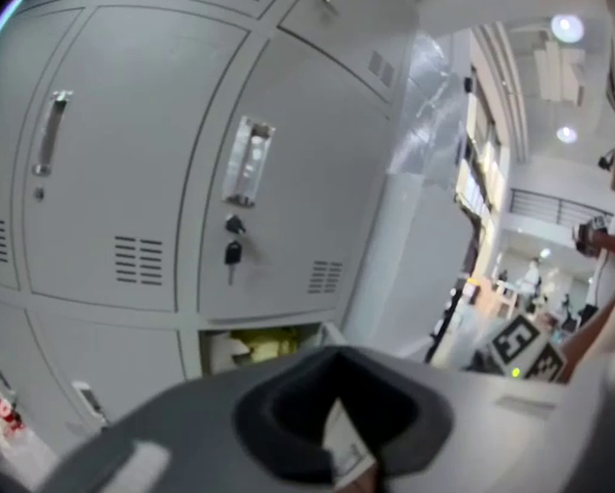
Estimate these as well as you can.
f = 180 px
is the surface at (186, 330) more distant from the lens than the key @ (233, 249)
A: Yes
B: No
A
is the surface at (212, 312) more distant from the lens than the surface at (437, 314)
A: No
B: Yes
A
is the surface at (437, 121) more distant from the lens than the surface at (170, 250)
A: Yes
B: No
A
